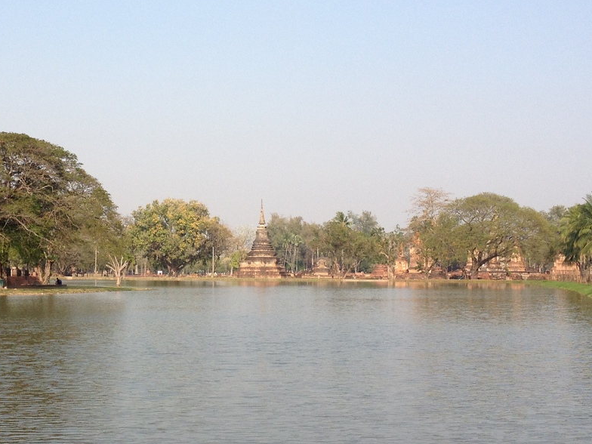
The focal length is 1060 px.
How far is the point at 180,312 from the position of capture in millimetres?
62235

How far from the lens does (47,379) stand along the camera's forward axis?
26253 mm

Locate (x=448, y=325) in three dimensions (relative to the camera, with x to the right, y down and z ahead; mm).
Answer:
(7142, 4915, 51264)

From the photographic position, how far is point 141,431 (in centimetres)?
1880

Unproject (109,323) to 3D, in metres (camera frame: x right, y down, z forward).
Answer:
(-8.85, 4.82, 49.69)

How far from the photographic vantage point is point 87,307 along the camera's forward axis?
65.7m

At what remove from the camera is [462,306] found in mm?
73714

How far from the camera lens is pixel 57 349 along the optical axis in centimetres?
3504

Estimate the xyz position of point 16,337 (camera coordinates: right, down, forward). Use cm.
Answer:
(-1064, 440, 3972)

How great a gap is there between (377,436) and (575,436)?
11.6ft

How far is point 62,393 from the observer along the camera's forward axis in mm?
23691

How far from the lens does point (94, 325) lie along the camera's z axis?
156 ft

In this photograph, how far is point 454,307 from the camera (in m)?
71.2
